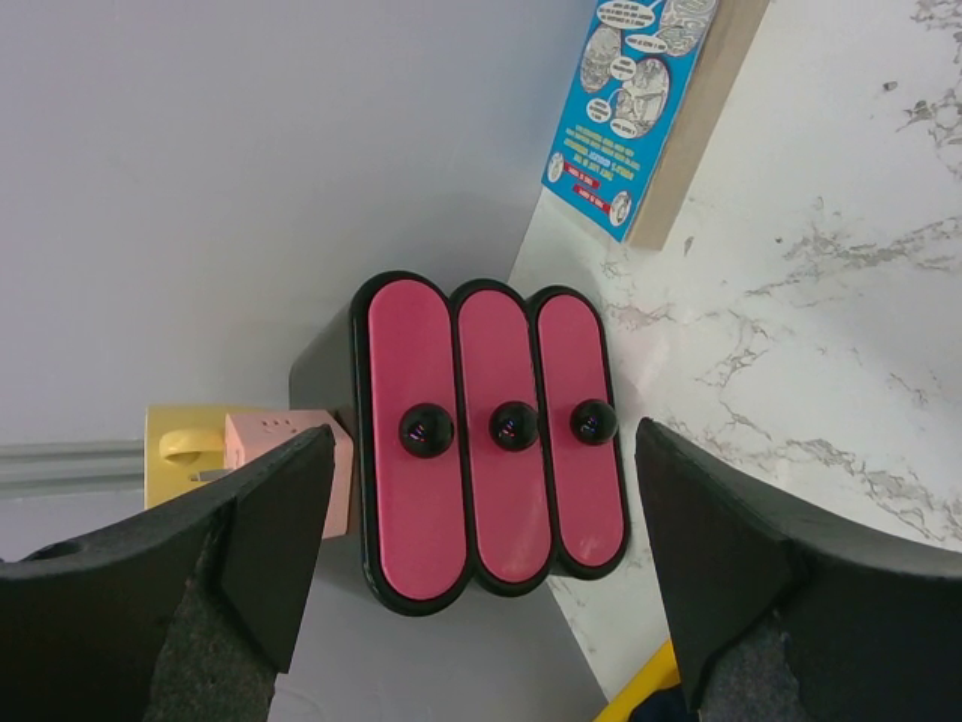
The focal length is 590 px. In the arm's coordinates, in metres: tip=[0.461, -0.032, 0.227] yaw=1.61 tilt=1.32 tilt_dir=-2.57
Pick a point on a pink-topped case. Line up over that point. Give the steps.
Pink-topped case: pixel (508, 512)
Where the gripper would land: (932, 429)
Gap right in the picture ~ -0.180 m
Gap up in the picture ~ -0.048 m
Picture right, in the arm's axes = (cos(yaw), sin(yaw)) = (cos(1.61), sin(1.61)) = (-0.039, 0.999)
Picture up, in the arm's axes = (-sin(yaw), cos(yaw)) = (-0.999, -0.039)
Move = gap right * picture right + gap up * picture up = -0.180 * (-0.039, 0.999) + (-0.048) * (-0.999, -0.039) = (0.055, -0.178) m
Goal = tip + move = (0.461, -0.032) + (0.055, -0.178) = (0.516, -0.210) m
Distance to move = sqrt(0.055**2 + (-0.178)**2) = 0.186 m
Lined up before moving (within 0.02 m)? 0.186 >= 0.02, so no
